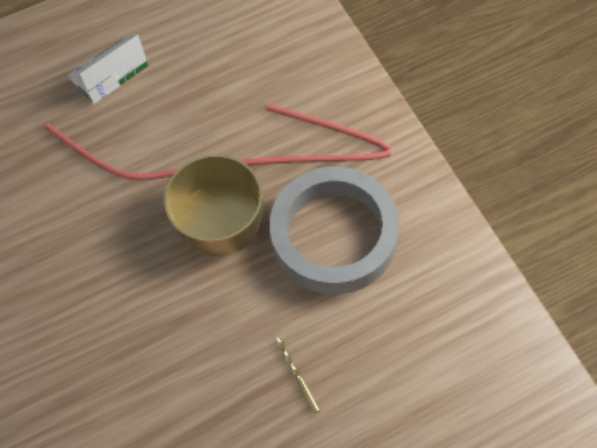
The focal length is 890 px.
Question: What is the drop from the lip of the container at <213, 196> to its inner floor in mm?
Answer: 35 mm

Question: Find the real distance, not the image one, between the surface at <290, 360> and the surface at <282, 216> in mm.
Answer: 115 mm

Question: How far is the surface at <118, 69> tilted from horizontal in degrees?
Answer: 90°

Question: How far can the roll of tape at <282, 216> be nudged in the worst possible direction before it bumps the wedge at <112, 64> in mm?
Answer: 184 mm

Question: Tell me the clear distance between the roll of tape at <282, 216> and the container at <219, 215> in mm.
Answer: 7 mm

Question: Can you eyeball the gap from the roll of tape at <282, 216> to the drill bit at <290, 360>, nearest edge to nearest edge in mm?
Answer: 46 mm

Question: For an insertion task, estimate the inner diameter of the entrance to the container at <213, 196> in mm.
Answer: 72 mm

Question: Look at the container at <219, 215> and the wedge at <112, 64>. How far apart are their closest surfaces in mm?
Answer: 122 mm

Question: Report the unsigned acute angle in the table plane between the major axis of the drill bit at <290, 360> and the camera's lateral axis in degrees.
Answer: 63°

